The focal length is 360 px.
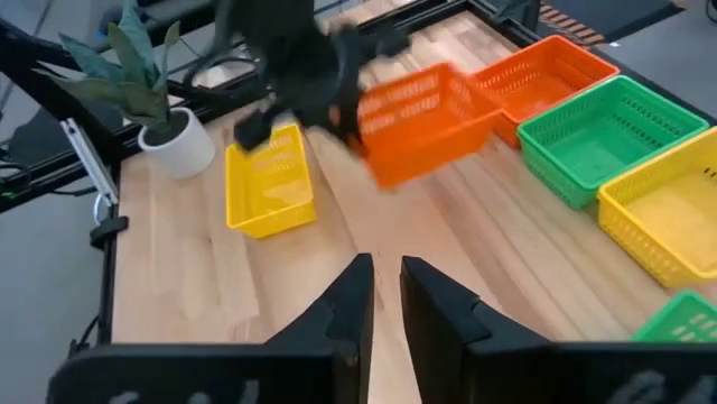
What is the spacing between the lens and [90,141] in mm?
612

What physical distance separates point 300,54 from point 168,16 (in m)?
0.758

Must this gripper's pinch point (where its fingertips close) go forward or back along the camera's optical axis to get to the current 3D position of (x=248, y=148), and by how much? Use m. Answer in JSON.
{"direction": "forward", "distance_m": 0.220}

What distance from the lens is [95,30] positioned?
87.8 centimetres

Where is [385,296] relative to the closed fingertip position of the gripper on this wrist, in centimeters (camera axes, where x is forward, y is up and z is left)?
(30.5, -8.6, -2.4)

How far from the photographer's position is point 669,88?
1551 millimetres

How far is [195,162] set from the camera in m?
0.591

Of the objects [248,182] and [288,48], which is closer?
[288,48]

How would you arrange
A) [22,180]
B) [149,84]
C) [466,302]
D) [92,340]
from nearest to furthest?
1. [466,302]
2. [92,340]
3. [149,84]
4. [22,180]

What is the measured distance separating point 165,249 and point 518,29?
2.197 feet

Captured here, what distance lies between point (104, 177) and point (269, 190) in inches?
12.04

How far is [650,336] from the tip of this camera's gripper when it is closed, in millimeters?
319

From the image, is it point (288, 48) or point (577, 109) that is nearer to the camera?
point (288, 48)

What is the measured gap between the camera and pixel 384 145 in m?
0.500

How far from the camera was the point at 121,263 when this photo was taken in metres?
0.529

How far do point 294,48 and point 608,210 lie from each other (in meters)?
0.342

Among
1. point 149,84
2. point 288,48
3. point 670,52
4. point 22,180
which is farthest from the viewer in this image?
point 670,52

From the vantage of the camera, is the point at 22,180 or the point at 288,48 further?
the point at 22,180

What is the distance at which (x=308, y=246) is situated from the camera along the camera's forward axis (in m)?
0.475

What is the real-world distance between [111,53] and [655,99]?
3.338 feet

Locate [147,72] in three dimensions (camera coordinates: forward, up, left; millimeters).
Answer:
(512, 187, 295)

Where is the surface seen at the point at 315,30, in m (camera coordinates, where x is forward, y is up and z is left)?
(0.305, 0.146, 0.034)

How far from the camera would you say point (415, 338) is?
89 mm

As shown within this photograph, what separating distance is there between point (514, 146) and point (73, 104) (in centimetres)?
68.1

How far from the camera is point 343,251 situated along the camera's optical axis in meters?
0.460

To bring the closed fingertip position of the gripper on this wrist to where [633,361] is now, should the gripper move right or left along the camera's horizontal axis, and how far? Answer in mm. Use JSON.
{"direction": "right", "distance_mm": 17}

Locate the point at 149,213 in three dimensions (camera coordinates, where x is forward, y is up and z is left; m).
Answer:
(0.576, -0.015, 0.328)
